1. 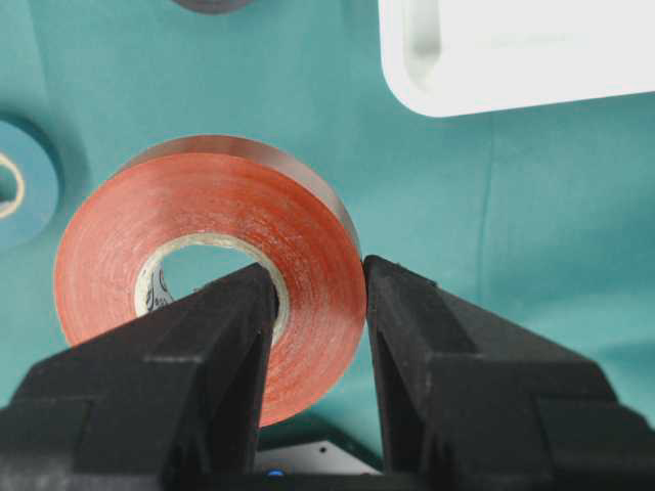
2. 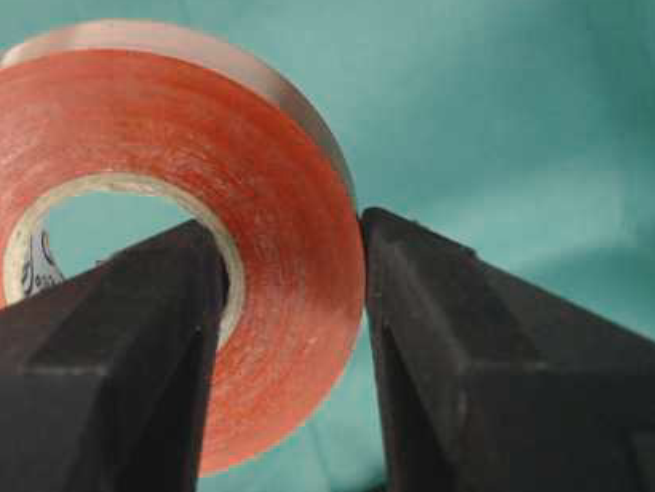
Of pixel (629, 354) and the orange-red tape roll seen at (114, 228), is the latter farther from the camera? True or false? true
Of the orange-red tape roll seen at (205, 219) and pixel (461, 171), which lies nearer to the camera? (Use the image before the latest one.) The orange-red tape roll seen at (205, 219) is in front.
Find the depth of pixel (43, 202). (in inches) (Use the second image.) Roughly 5.7 inches from the viewpoint.
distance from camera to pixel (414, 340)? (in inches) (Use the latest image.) That's 4.6 inches.
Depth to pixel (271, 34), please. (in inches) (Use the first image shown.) Depth: 13.9 inches.
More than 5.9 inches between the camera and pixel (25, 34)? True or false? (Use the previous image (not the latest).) true
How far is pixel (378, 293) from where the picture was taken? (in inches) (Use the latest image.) It's 5.6 inches away.
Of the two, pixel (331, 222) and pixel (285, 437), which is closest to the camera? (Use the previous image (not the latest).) Looks like pixel (331, 222).
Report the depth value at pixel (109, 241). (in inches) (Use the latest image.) About 15.6 inches from the camera.
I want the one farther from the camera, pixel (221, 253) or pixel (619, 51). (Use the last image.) I think pixel (619, 51).
